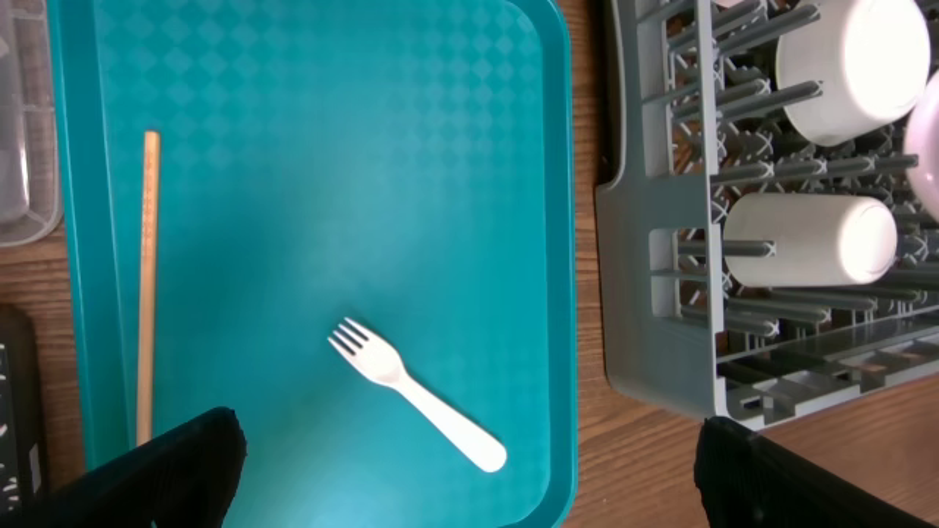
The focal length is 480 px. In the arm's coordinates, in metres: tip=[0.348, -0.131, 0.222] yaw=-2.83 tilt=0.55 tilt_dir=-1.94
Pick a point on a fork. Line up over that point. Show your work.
Fork: at (360, 345)
Going straight down, the gripper lands at: (342, 305)
Error right in the image ~ 0.010 m
Error up in the image ~ -0.026 m
Image right, in the arm's axes = (cos(yaw), sin(yaw)) = (cos(-2.83), sin(-2.83)) = (-0.952, -0.307)
Image up, in the arm's axes = (-sin(yaw), cos(yaw)) = (0.307, -0.952)
Move = error right * image right + error up * image up = 0.010 * (-0.952, -0.307) + (-0.026) * (0.307, -0.952) = (-0.018, 0.022) m
New position = tip + move = (0.348, -0.131) + (-0.018, 0.022) = (0.330, -0.109) m
Distance to move = sqrt((-0.018)**2 + 0.022**2) = 0.028 m
Lined up already (within 0.02 m)? 0.028 >= 0.02, so no
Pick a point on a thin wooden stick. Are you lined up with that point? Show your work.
Thin wooden stick: at (151, 140)
Going straight down, the gripper lands at: (342, 305)
Error right in the image ~ -0.104 m
Error up in the image ~ 0.097 m
Image right, in the arm's axes = (cos(yaw), sin(yaw)) = (cos(-2.83), sin(-2.83)) = (-0.952, -0.307)
Image up, in the arm's axes = (-sin(yaw), cos(yaw)) = (0.307, -0.952)
Move = error right * image right + error up * image up = -0.104 * (-0.952, -0.307) + 0.097 * (0.307, -0.952) = (0.129, -0.060) m
New position = tip + move = (0.348, -0.131) + (0.129, -0.060) = (0.477, -0.191) m
Distance to move = sqrt(0.129**2 + (-0.060)**2) = 0.142 m
Lined up (within 0.02 m)? 0.142 >= 0.02, so no
